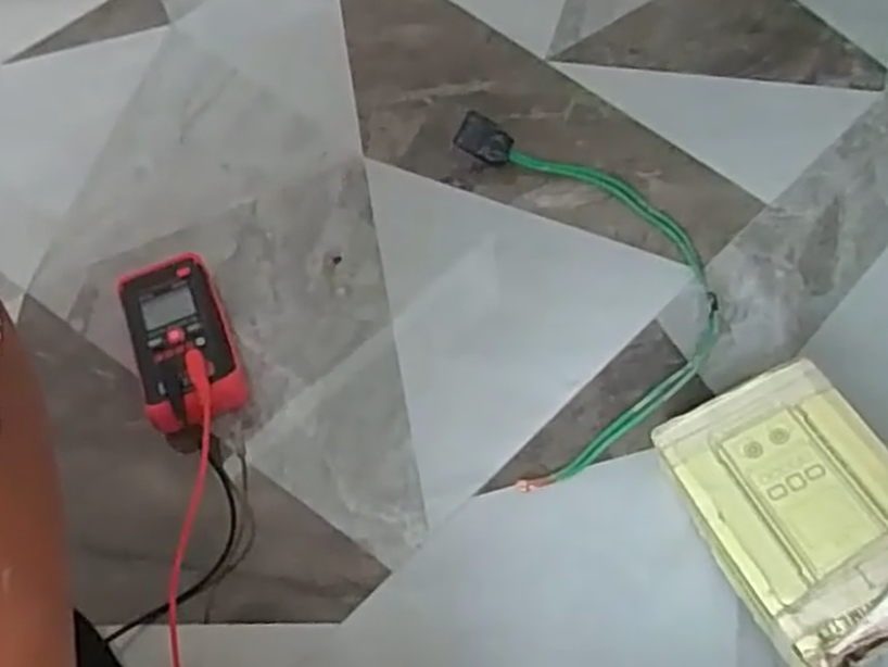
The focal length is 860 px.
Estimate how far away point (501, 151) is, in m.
0.54
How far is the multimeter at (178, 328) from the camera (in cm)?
54.9
